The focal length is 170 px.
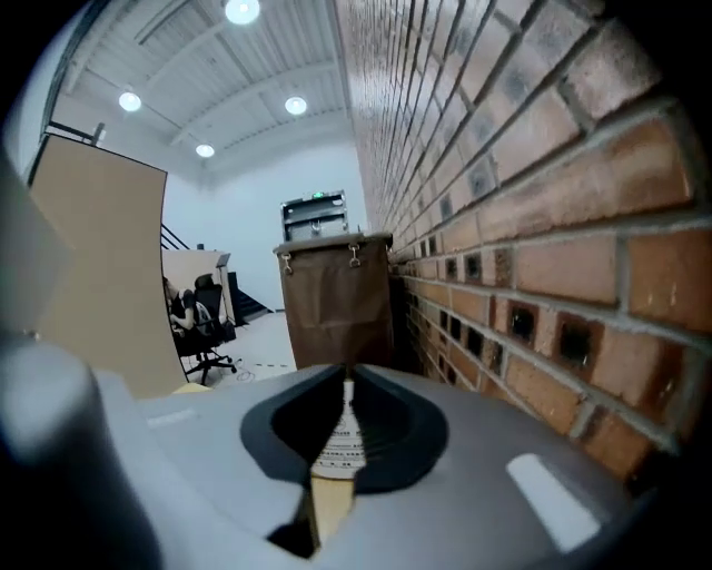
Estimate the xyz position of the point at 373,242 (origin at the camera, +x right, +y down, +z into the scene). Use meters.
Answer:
(0.058, -0.122, 0.504)

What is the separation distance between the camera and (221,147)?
3.784 metres

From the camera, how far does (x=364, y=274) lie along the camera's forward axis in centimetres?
51.0

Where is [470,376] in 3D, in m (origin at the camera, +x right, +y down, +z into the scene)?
(0.214, 0.175, 0.249)

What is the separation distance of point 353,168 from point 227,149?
4.564 m

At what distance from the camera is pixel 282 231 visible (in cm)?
434.0

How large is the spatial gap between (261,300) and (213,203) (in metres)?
3.661

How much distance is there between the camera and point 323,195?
4.181 m

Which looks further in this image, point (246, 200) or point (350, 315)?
point (246, 200)

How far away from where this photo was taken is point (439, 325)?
39.5 cm

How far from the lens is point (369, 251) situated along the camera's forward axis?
505mm

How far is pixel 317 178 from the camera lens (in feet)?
13.580

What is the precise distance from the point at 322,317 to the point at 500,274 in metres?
0.467

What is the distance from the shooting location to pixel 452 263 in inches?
11.98

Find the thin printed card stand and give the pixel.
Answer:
[337, 442]

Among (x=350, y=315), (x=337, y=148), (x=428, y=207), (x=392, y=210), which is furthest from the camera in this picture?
(x=337, y=148)

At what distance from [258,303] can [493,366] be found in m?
5.275

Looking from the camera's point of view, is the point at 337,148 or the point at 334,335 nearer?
the point at 334,335
